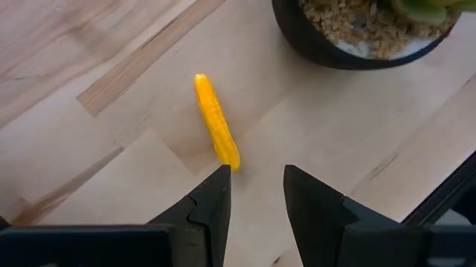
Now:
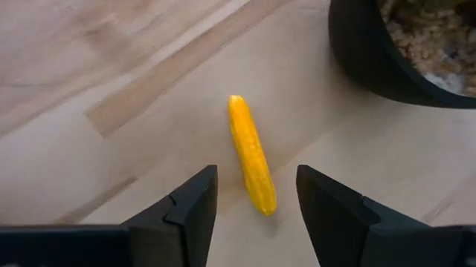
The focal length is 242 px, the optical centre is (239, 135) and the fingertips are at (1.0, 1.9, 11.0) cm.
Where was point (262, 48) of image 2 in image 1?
[220, 31]
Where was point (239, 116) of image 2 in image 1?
[203, 91]
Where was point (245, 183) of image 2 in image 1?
[213, 146]
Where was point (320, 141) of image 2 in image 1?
[277, 108]
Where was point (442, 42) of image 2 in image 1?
[350, 16]
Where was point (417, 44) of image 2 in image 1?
[327, 19]
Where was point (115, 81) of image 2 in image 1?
[99, 69]
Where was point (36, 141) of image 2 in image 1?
[38, 124]
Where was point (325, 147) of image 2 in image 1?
[283, 113]
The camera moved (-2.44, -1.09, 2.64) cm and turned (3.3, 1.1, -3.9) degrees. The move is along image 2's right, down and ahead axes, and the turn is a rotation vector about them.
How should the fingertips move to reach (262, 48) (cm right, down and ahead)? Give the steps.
Same point in image 1: (220, 31)
Lens distortion: small
Without the rotation = (220, 31) rotated by (-3.3, -1.1, 3.9) degrees = (222, 46)
Shift in x = 222 − 262 = -40 px
Pixels from centre = 222 − 239 = -17 px
Depth = (focal length × move right − pixels from centre × move ahead) ÷ shift = (242 × (-2.44) − (-17) × 2.64) ÷ (-40) = (-590.48 − (-44.88)) ÷ (-40) = -545.6 ÷ (-40) = 13.6 cm
Right of the camera = (x − centre x) × depth ÷ focal length = (262 − 239) × 13.6 ÷ 242 = 1.3 cm
Down from the camera = (y − centre y) × depth ÷ focal length = (48 − 135) × 13.6 ÷ 242 = -4.9 cm
Offset = (right, down, depth) − fingertips = (1.3, -4.9, 13.6) − (1.0, 1.9, 11.0) = (0.3, -6.8, 2.6) cm
Between the fingers? no
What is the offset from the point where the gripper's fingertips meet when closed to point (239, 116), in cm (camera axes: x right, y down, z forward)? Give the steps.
Same point in image 1: (203, 91)
Lens distortion: small
Without the rotation = (203, 91) rotated by (-3.3, -1.1, 3.9) degrees = (201, 103)
Shift in x = 201 − 239 = -38 px
Pixels from centre = 201 − 239 = -38 px
Depth = (focal length × move right − pixels from centre × move ahead) ÷ shift = (242 × (-2.44) − (-38) × 2.64) ÷ (-38) = (-590.48 − (-100.32)) ÷ (-38) = -490.16 ÷ (-38) = 12.9 cm
Right of the camera = (x − centre x) × depth ÷ focal length = (239 − 239) × 12.9 ÷ 242 = 0.0 cm
Down from the camera = (y − centre y) × depth ÷ focal length = (116 − 135) × 12.9 ÷ 242 = -1.0 cm
Offset = (right, down, depth) − fingertips = (0.0, -1.0, 12.9) − (1.0, 1.9, 11.0) = (-1.0, -2.9, 1.9) cm
Between the fingers? no
